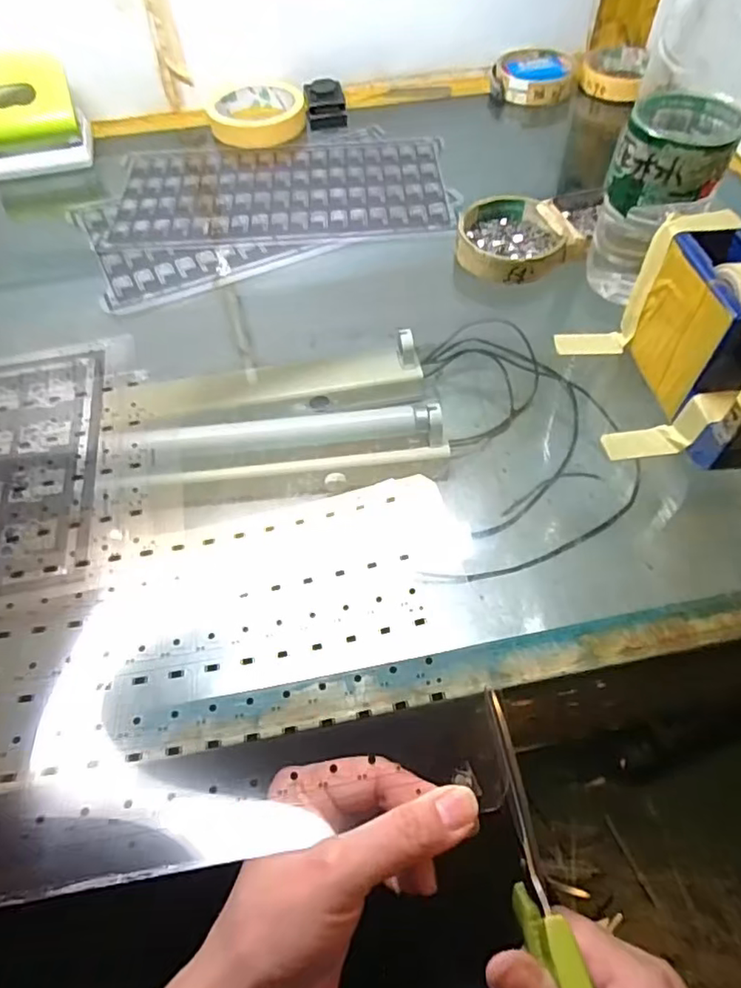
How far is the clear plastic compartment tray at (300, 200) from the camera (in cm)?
52.8
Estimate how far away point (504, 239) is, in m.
0.45
